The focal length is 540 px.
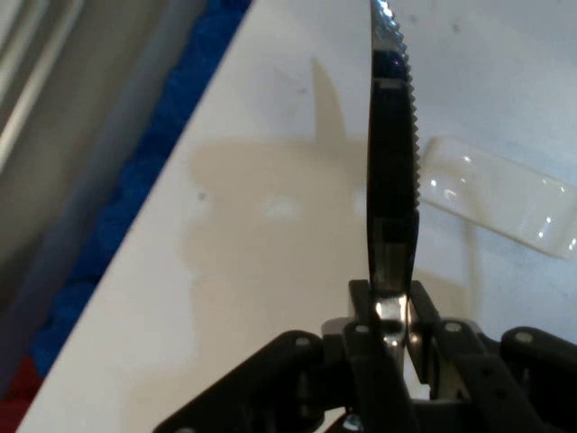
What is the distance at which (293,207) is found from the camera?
28.8 cm

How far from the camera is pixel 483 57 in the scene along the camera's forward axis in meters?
0.26

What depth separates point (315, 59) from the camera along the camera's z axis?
28.2 centimetres

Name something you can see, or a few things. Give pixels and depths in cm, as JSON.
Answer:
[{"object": "serrated blade", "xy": [394, 153], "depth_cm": 15.8}]

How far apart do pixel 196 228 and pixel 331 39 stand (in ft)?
0.41

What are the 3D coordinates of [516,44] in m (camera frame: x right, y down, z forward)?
(0.107, -0.081, 0.260)

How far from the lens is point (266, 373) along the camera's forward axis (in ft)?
0.39

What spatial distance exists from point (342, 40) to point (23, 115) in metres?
0.23

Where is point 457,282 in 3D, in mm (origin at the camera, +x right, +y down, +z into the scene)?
(83, 33, 271)

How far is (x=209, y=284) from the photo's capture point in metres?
0.30

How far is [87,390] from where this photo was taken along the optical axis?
0.32 metres

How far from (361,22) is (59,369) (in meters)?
0.26

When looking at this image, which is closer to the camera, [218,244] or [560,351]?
[560,351]

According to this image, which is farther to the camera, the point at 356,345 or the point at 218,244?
the point at 218,244

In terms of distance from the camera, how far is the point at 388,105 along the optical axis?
155 millimetres

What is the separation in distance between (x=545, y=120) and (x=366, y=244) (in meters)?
0.10

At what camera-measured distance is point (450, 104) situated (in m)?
0.27

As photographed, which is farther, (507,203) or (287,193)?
(287,193)
